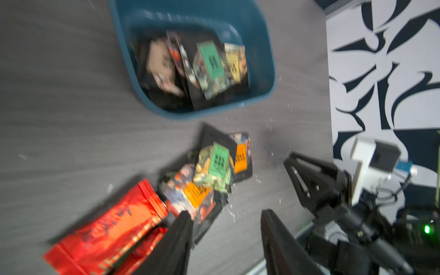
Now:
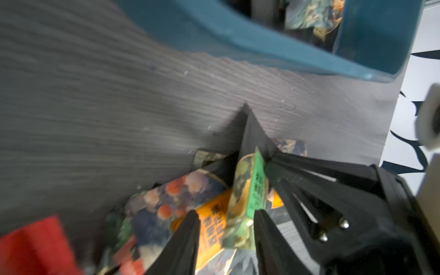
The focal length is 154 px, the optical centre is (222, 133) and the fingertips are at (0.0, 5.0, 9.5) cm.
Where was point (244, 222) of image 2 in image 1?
[209, 176]
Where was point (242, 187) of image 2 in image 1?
[205, 161]
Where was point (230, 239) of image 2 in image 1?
[198, 183]
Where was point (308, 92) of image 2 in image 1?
[241, 107]
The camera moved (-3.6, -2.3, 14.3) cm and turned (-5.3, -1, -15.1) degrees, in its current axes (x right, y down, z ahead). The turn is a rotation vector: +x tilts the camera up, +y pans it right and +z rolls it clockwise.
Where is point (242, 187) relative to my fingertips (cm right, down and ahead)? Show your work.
Same point in image 1: (205, 161)
Lens distortion: small
With the camera's turn undone = (205, 161) rotated by (5.3, 1, 15.1) degrees = (203, 142)
Parallax in y = 142 - 187 = -45 px
Pixels from centre = 142 - 133 = 9 px
Depth = (focal length * move down - pixels from centre * move ahead) / parallax = (154 * (-2.3) - 9 * 14.3) / (-45) = (-354.2 - 128.7) / (-45) = -482.9 / (-45) = 10.7 cm
Right of the camera ≈ 1.4 cm
Down from the camera ≈ 3.5 cm
From the fingertips = (right, down, depth) - fingertips = (1.4, 3.5, 10.7) - (0.0, 5.0, 9.5) = (1.4, -1.5, 1.2) cm
If I closed now, would that point be between the fingertips? no
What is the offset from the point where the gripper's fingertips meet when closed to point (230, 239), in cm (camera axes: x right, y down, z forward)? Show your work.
Same point in image 1: (198, 183)
Lens distortion: small
With the camera's turn undone = (198, 183) rotated by (5.3, 1, 15.1) degrees = (191, 160)
Parallax in y = 160 - 239 = -79 px
Pixels from centre = 160 - 133 = 27 px
Depth = (focal length * move down - pixels from centre * move ahead) / parallax = (154 * (-2.3) - 27 * 14.3) / (-79) = (-354.2 - 386.1) / (-79) = -740.3 / (-79) = 9.4 cm
Right of the camera ≈ 0.4 cm
Down from the camera ≈ 6.1 cm
From the fingertips = (right, down, depth) - fingertips = (0.4, 6.1, 9.4) - (0.0, 5.0, 9.5) = (0.4, 1.1, -0.1) cm
If I closed now, would that point be between the fingertips? yes
